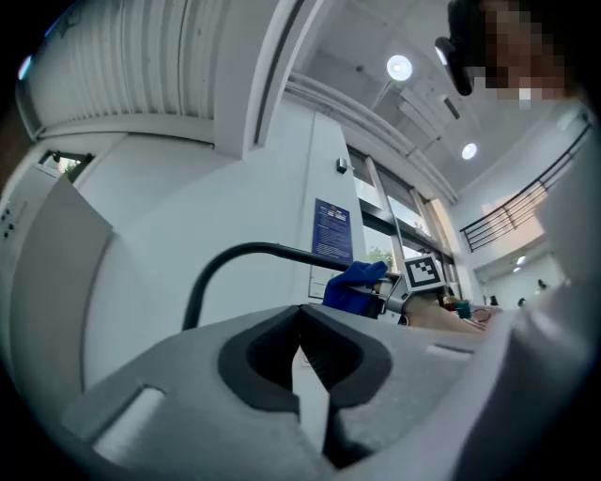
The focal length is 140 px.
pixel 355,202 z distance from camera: 117.1 centimetres
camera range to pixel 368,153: 273.4 centimetres
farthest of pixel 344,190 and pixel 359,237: pixel 344,190
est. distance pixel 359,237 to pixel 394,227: 110.7 centimetres
